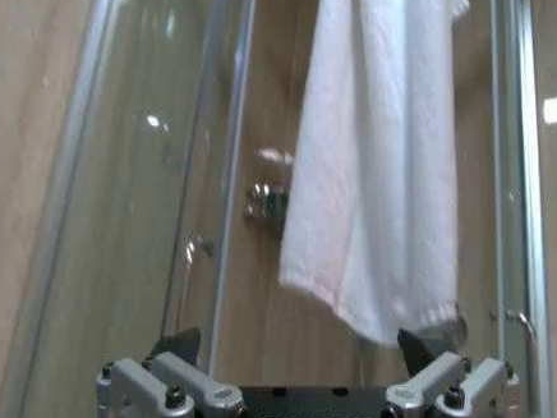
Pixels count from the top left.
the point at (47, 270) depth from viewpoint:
844mm.
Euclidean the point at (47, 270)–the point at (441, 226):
759mm.
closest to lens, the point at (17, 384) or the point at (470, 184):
The point at (17, 384).
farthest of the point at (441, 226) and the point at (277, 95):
The point at (277, 95).
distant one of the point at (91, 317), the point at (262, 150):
The point at (262, 150).
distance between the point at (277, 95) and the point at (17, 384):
1146mm.
